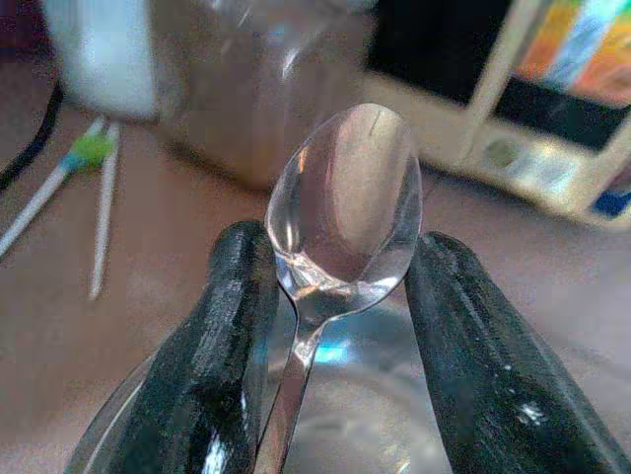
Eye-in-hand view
Q1. Are the camera and the spot at (92, 335) less than 11 inches apart?
[1] No
[2] Yes
A1. 2

Q2. Tell me the distance from the camera to the spot at (404, 407).
[1] 6.8 inches
[2] 13.0 inches
A2. 1

Q3. Tell me how much more distant the spot at (453, 183) is than the spot at (449, 338).
[1] 9.6 inches
[2] 3.1 inches
[3] 1.8 inches
[4] 5.5 inches
A3. 1

Q4. In three-dimensional space, how far apart are the spot at (44, 197) and the spot at (358, 426)?
[1] 11.6 inches
[2] 8.1 inches
[3] 5.6 inches
A4. 2

Q5. hey which is further back, the spot at (324, 249) or the spot at (44, 197)
[1] the spot at (324, 249)
[2] the spot at (44, 197)
A5. 2

Q6. How much distance separates the camera from the spot at (358, 426)?
[1] 6.5 inches
[2] 11.3 inches
[3] 3.7 inches
[4] 2.1 inches
A6. 1

Q7. Find the real distance, not the image one, between the spot at (404, 407) and the spot at (92, 335).
[1] 15.4 inches
[2] 9.2 inches
[3] 5.5 inches
[4] 25.8 inches
A7. 3

